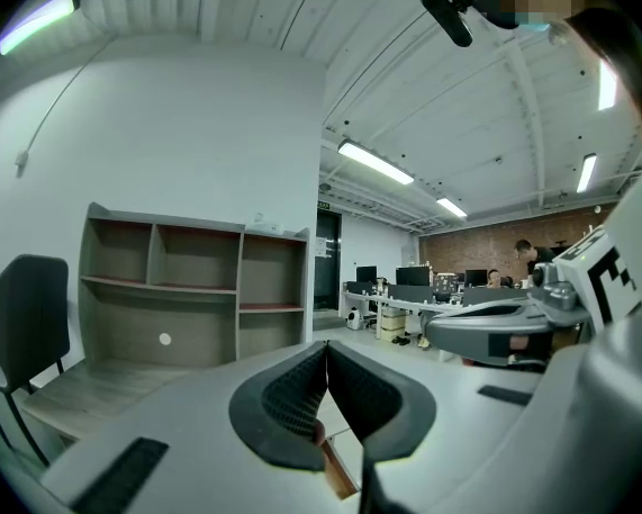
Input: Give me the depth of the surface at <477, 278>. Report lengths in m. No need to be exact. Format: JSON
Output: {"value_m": 3.1}
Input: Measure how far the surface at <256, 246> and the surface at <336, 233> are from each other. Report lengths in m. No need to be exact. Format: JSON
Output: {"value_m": 3.3}
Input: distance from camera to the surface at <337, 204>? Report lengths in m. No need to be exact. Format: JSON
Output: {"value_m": 3.5}
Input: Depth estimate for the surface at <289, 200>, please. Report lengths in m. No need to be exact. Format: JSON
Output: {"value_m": 0.8}
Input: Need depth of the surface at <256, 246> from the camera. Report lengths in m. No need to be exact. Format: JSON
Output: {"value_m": 0.7}
